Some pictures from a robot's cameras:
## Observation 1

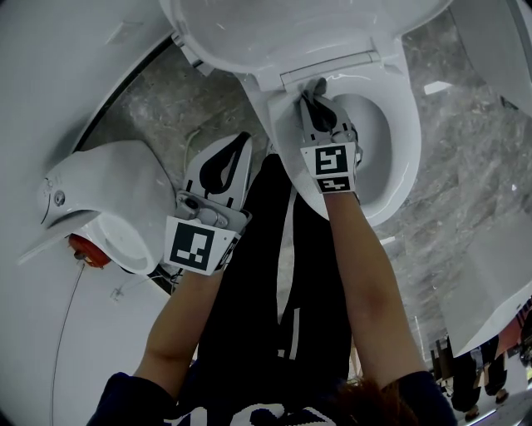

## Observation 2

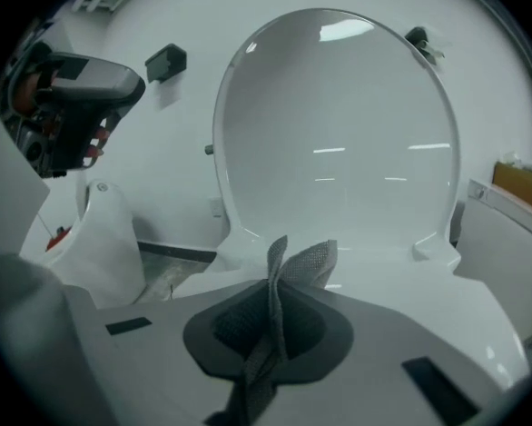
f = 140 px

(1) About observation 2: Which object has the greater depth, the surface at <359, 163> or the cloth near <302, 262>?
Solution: the surface at <359, 163>
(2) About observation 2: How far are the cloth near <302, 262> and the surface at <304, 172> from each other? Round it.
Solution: roughly 0.11m
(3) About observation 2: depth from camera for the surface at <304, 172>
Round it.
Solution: roughly 0.17m
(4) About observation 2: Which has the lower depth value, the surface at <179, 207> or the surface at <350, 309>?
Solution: the surface at <350, 309>
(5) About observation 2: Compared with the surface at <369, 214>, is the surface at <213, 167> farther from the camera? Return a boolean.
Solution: true
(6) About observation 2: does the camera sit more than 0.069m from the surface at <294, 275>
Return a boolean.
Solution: true
